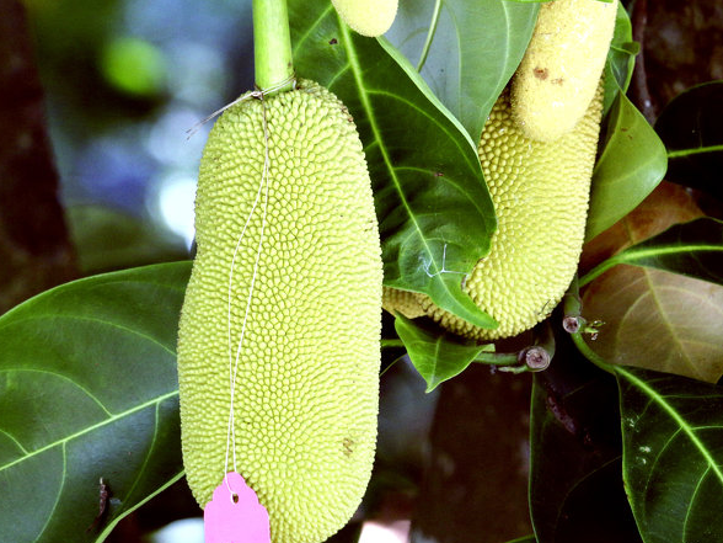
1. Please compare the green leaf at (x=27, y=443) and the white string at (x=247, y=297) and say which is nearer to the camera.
The white string is closest.
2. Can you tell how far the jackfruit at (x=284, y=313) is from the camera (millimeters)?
502 mm from the camera.
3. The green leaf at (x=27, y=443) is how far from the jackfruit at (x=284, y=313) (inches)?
About 6.4 in apart.
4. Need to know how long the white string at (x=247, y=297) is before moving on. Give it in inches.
Best guess, 5.2 in.
